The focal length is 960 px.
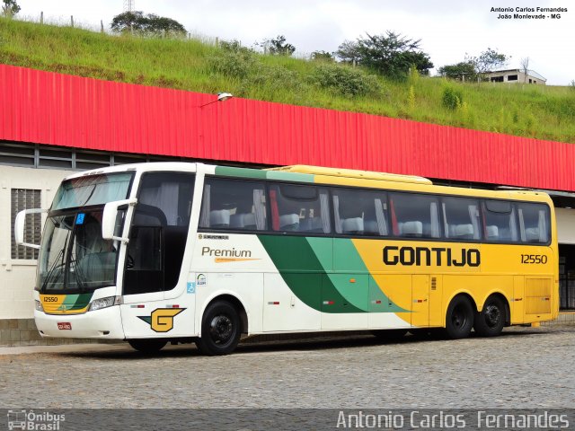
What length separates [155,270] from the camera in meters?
16.3

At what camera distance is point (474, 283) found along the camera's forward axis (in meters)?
22.1

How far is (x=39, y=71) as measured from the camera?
20969mm

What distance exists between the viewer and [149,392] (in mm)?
10969

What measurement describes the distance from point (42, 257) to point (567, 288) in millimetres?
30813

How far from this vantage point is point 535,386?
11.3m

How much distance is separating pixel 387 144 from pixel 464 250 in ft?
25.7

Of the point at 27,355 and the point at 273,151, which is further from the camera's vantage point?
the point at 273,151

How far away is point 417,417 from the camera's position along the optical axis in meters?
9.06

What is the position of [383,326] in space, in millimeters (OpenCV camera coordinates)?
(2001, 2320, 20047)

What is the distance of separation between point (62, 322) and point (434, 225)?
8.85 m

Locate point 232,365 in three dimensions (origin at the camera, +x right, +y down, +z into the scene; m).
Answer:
(-0.84, 2.27, 14.52)

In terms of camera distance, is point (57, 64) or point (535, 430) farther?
point (57, 64)

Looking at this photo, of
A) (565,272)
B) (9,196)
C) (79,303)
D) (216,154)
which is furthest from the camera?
(565,272)

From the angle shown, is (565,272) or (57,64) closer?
(57,64)

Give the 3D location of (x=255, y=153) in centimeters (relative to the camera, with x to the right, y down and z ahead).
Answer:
(-84, -162, 2528)

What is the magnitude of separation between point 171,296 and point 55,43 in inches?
873

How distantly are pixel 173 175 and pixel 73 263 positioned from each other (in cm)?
228

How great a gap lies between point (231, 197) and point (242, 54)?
24545 millimetres

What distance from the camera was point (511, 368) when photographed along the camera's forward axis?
1342 centimetres

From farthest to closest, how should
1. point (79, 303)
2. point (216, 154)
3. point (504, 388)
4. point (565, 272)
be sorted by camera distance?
1. point (565, 272)
2. point (216, 154)
3. point (79, 303)
4. point (504, 388)

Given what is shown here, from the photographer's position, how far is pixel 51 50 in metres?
33.8

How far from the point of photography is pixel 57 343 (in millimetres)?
20531
